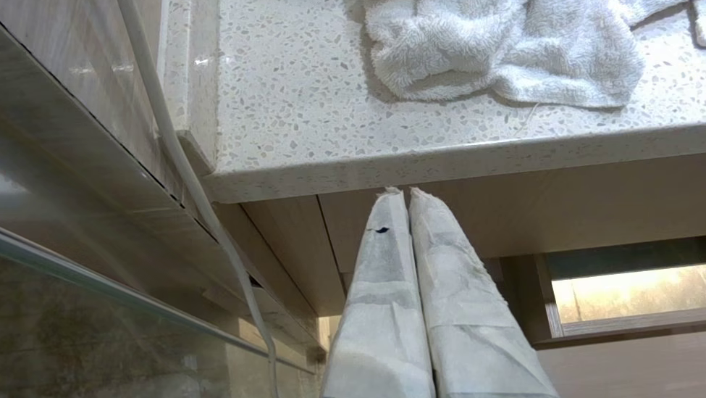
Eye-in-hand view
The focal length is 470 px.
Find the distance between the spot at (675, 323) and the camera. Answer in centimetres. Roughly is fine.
About 66 centimetres from the camera.
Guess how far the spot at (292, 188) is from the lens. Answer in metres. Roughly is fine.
Depth: 0.27 metres.
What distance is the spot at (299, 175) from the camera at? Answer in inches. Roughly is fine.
Roughly 10 inches from the viewpoint.
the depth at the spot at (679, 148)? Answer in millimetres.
The spot at (679, 148) sits about 278 millimetres away.
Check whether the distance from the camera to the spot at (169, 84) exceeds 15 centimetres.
yes
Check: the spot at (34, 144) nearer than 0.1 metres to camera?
no
